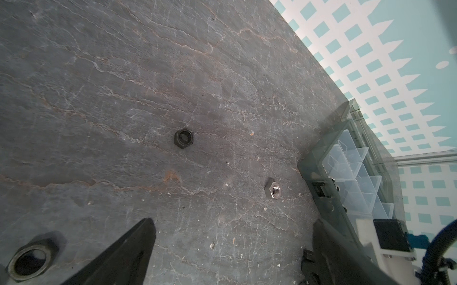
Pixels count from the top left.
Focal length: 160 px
Trading the positions of the small silver nut @ (x=272, y=188) and the black nut @ (x=183, y=135), which of them, the small silver nut @ (x=272, y=188) or the black nut @ (x=183, y=135), moves to the left?
the small silver nut
Compared with the black nut @ (x=183, y=135), does the small silver nut @ (x=272, y=188) have more room between it and the photo's top edge?
yes
